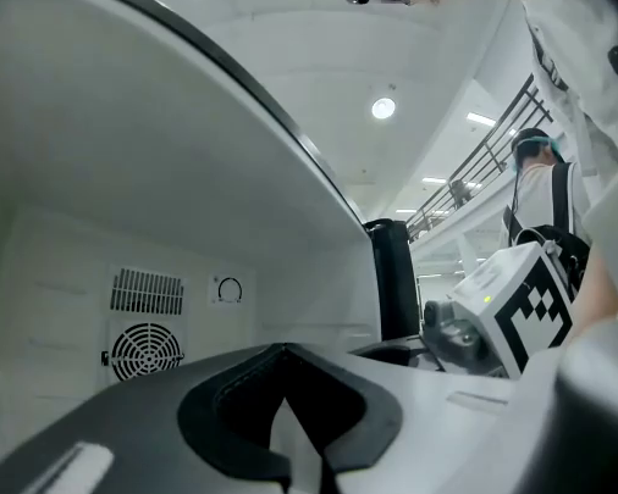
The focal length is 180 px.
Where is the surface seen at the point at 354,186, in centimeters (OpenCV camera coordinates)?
(183.5, -241.0, 711.9)

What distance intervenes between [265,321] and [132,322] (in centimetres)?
19.2

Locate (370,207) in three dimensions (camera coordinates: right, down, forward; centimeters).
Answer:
(289.3, -182.4, 846.0)

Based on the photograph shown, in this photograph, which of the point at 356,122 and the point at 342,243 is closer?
the point at 342,243

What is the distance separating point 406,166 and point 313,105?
12.754 ft

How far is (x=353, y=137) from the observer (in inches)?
201.06

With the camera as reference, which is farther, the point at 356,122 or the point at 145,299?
the point at 356,122

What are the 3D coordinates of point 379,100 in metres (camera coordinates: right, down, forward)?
(1.592, -3.138, 3.331)

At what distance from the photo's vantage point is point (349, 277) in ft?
0.78

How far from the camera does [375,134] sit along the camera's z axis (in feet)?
16.34

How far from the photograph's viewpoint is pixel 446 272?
21.822ft

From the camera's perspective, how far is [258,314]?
0.29 meters

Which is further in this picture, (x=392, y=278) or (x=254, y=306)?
(x=254, y=306)

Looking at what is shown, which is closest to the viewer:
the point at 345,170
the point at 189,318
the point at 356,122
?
the point at 189,318

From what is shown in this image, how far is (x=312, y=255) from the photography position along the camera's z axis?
26.6 cm

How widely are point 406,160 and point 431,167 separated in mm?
1195

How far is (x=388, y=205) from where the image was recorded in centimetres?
814.3

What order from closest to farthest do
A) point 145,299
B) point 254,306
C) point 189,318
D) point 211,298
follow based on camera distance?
point 145,299 → point 189,318 → point 211,298 → point 254,306

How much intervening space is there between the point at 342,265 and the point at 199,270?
0.20 m

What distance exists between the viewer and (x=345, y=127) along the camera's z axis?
4790 mm

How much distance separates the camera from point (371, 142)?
5.22 m

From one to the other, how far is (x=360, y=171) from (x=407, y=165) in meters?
1.68

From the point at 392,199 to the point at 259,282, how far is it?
340.46 inches
